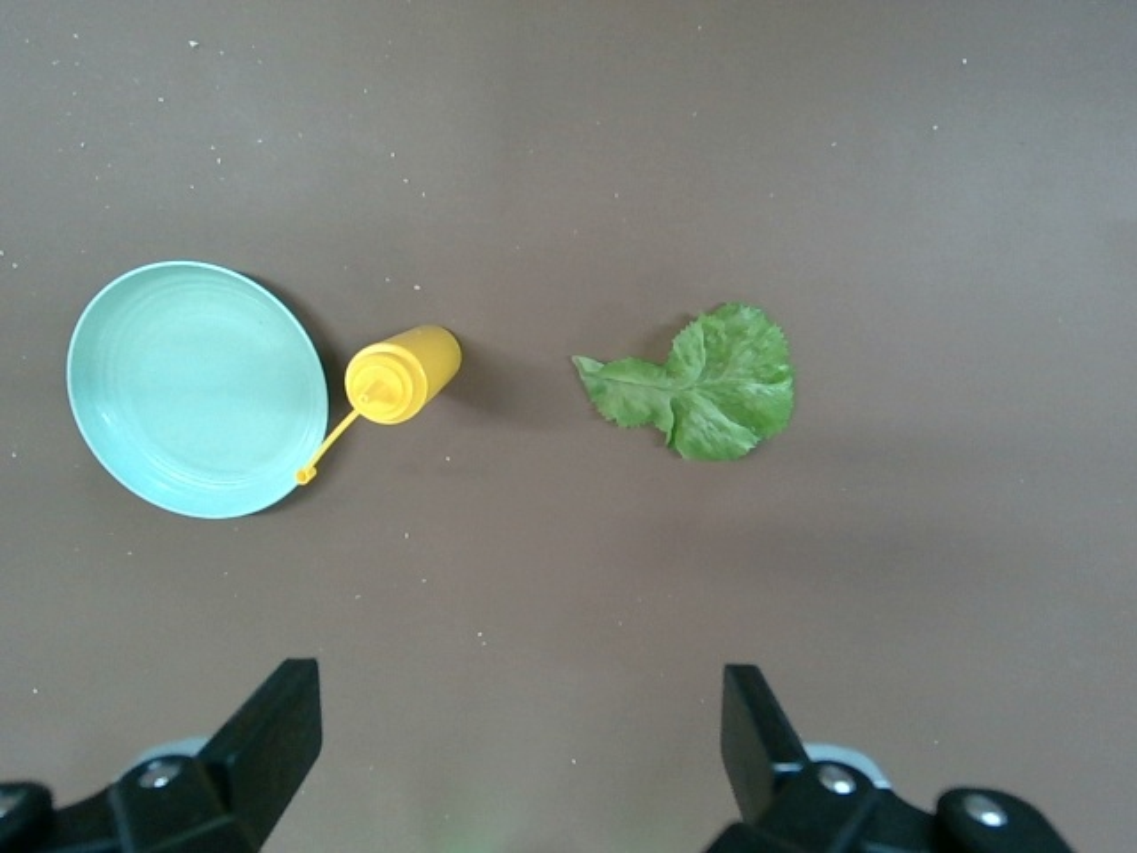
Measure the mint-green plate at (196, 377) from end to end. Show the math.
True span ≈ 19.3 cm
Edges: (80, 320), (310, 456)
Span in pixels = sqrt((310 - 80)^2 + (456 - 320)^2) = 267 px
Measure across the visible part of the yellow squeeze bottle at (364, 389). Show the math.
True span ≈ 4.0 cm
Edges: (348, 364), (386, 424)
Span in pixels = sqrt((386 - 348)^2 + (424 - 364)^2) = 71 px
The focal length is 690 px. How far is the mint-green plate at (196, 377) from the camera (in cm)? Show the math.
Depth = focal length * true span / span in pixels = 690 * 19.3 / 267 = 49.9 cm
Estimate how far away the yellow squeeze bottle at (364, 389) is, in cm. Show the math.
Depth = focal length * true span / span in pixels = 690 * 4.0 / 71 = 38.9 cm
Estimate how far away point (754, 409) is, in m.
0.526
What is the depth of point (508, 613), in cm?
58.4
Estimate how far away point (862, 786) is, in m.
0.102
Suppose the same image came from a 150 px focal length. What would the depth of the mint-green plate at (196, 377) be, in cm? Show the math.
Depth = focal length * true span / span in pixels = 150 * 19.3 / 267 = 10.8 cm
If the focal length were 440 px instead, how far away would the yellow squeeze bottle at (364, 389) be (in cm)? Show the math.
Depth = focal length * true span / span in pixels = 440 * 4.0 / 71 = 24.8 cm
